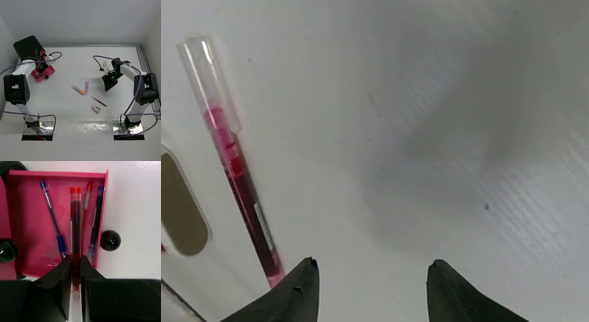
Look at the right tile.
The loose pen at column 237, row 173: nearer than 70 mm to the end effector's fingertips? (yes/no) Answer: no
